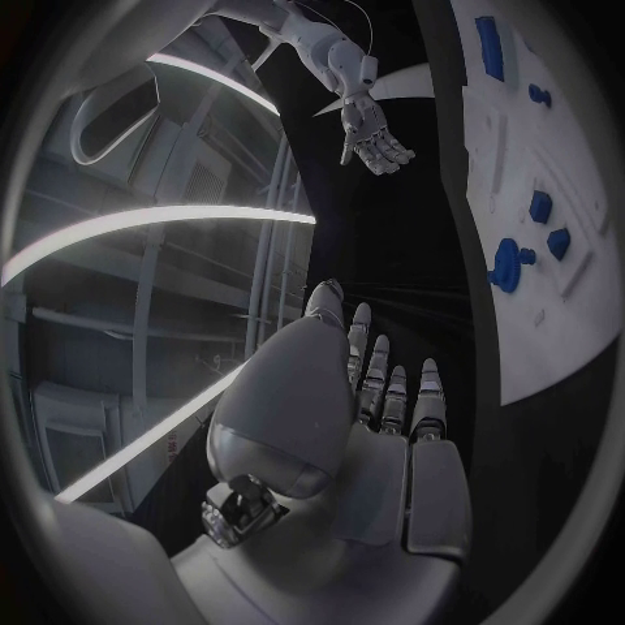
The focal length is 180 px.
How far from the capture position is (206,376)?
2.056 meters

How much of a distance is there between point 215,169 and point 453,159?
97.22 inches

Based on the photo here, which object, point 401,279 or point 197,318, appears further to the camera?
point 197,318

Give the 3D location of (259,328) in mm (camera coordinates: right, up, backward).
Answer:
(-705, -161, -2206)

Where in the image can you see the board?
[573, 311]

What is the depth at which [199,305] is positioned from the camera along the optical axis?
1908 millimetres

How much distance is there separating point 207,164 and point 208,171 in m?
0.070

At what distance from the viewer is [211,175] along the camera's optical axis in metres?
1.732

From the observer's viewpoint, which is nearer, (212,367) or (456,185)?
(456,185)

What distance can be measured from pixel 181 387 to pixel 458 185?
9.055 ft

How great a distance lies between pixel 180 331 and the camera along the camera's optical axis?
1742 mm

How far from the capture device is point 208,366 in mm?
2063

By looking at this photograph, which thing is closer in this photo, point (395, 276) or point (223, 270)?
point (395, 276)

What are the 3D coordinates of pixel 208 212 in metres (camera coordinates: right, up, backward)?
(-0.882, 0.673, -1.233)

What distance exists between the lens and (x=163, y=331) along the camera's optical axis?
157.9cm

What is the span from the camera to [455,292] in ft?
2.730

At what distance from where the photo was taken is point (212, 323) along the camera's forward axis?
6.716ft

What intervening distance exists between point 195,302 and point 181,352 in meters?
0.542
